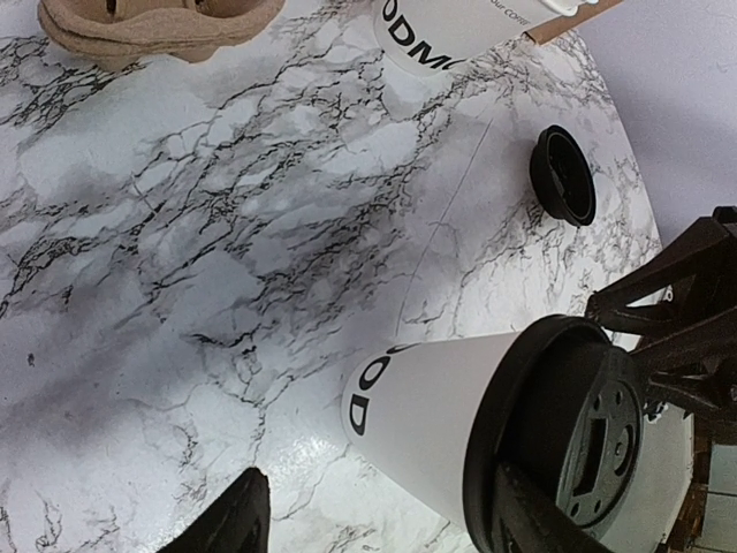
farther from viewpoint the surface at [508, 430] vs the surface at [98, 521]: the surface at [98, 521]
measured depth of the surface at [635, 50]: 40.8 cm
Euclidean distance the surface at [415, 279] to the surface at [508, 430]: 13.2 cm
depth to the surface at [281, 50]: 18.6 cm
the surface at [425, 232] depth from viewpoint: 22.7 cm
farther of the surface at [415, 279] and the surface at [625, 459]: the surface at [415, 279]
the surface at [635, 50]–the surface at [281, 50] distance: 52.7 cm
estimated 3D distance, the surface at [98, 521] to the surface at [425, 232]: 22.9 cm
